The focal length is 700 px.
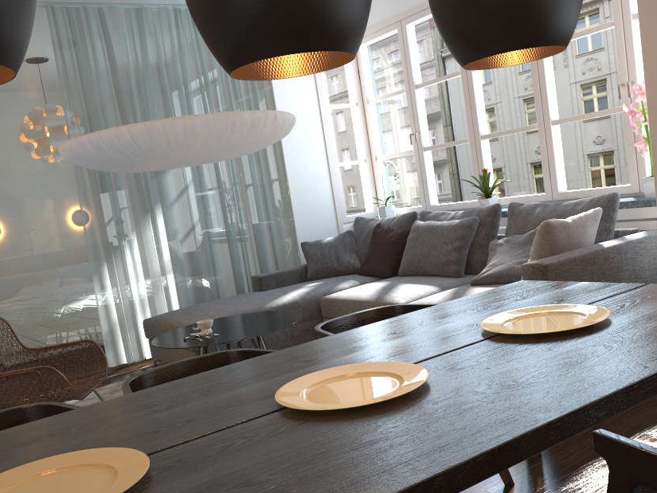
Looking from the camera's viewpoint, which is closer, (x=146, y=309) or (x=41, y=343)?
(x=41, y=343)

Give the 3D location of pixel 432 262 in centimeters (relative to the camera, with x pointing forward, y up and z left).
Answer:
(491, -11, -72)

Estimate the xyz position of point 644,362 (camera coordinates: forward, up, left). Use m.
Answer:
(1.47, -0.25, -0.67)

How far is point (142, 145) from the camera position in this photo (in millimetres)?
3877

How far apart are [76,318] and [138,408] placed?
12.5 feet

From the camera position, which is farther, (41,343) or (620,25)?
(41,343)

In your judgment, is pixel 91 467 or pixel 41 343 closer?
pixel 91 467

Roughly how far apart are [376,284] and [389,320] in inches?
103

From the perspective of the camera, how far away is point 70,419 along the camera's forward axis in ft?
5.71

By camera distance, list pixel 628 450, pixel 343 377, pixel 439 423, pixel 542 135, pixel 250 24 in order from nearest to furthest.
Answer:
pixel 628 450 < pixel 439 423 < pixel 250 24 < pixel 343 377 < pixel 542 135

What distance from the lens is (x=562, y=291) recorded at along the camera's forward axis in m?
2.40

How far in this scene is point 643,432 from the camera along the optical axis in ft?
9.04

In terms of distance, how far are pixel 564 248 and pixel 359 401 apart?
7.79 ft

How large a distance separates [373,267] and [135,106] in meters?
2.22

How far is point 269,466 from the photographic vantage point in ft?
4.00

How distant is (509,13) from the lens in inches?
68.5

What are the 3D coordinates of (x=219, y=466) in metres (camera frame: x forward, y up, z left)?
(1.26, -0.40, 0.20)

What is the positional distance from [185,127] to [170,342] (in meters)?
1.15

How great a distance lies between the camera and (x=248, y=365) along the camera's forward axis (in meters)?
2.03

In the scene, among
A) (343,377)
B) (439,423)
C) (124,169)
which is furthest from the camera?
(124,169)

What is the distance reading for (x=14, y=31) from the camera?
1.15 meters

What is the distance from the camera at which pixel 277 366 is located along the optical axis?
1949 mm

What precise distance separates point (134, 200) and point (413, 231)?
7.13 ft
